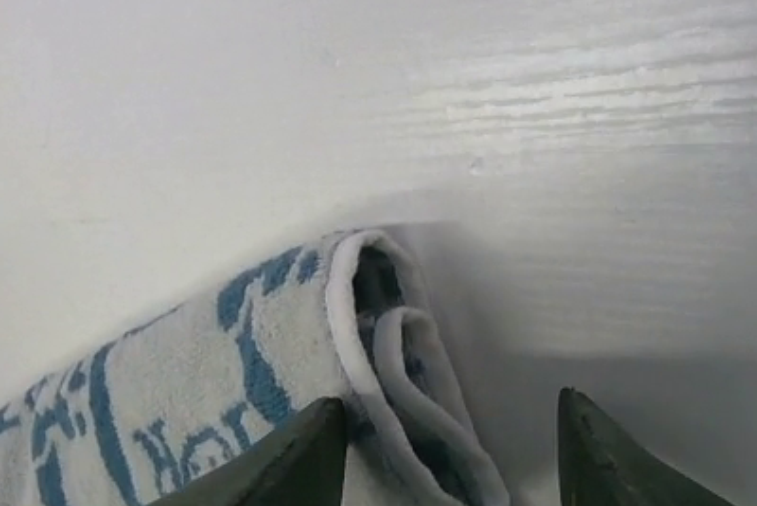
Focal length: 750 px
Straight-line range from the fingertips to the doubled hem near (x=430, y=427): 6 mm.
